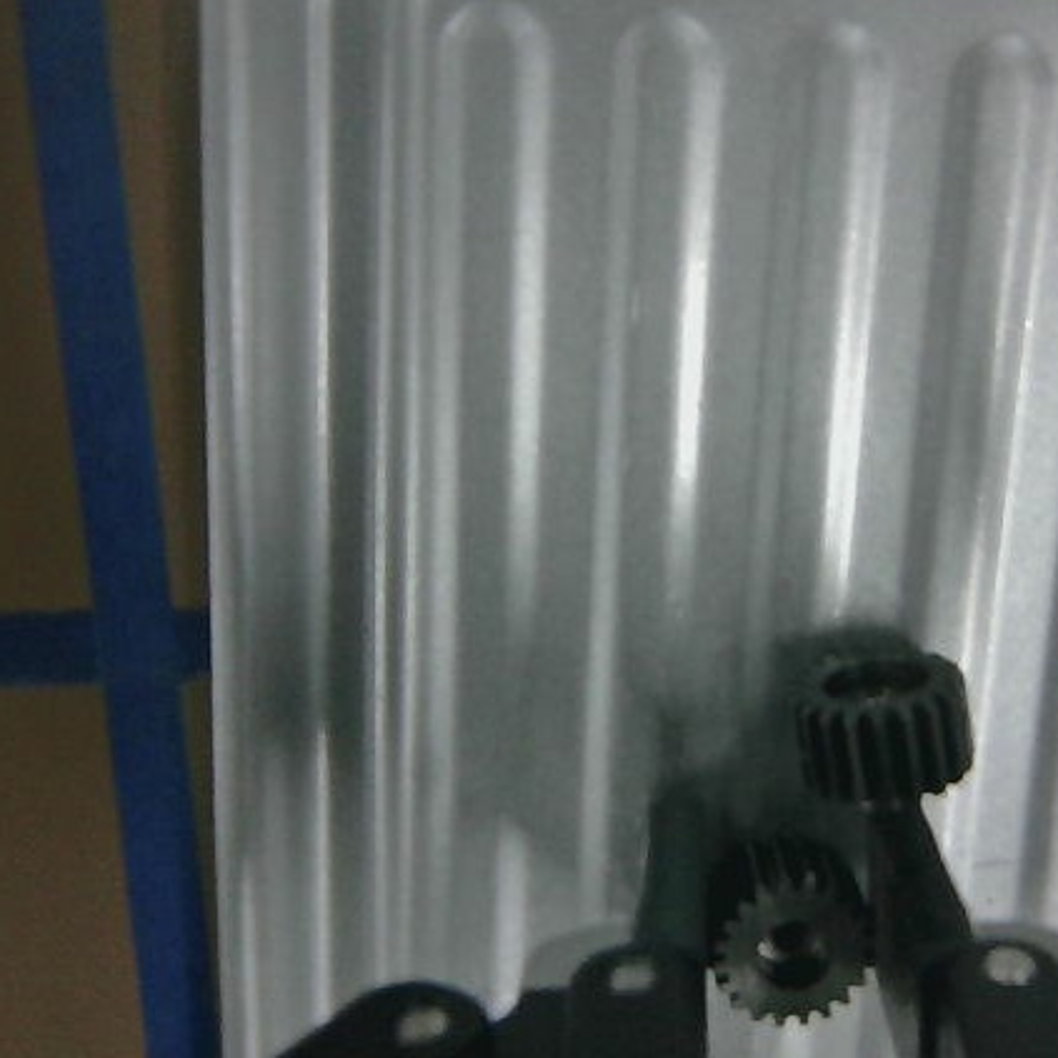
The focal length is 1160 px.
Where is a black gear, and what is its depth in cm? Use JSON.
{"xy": [786, 901], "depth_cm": 14.1}
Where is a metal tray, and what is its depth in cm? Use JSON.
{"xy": [731, 256], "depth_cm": 14.7}
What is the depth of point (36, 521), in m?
0.151
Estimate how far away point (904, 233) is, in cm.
14.8
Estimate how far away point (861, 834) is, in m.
0.161
